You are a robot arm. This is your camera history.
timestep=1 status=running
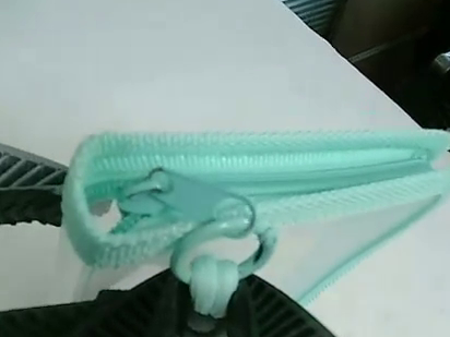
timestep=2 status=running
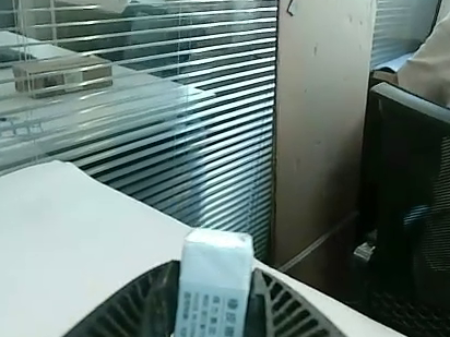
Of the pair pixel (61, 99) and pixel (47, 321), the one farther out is pixel (61, 99).
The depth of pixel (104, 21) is 766 millimetres.
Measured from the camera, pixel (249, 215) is 1206 millimetres away.
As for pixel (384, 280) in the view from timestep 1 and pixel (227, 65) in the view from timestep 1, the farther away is pixel (227, 65) in the view from timestep 1.
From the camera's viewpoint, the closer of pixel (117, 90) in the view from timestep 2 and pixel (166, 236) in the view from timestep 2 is pixel (166, 236) in the view from timestep 2.
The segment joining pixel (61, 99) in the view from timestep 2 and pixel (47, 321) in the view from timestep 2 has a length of 396 millimetres.
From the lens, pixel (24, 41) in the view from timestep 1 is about 407 millimetres away.
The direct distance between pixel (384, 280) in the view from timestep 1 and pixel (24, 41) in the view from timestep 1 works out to 336 millimetres.
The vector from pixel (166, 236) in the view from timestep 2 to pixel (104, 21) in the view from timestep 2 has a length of 375 millimetres.
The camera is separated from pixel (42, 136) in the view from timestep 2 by 732 millimetres.
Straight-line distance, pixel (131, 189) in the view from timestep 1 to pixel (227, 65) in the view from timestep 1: 328 millimetres.
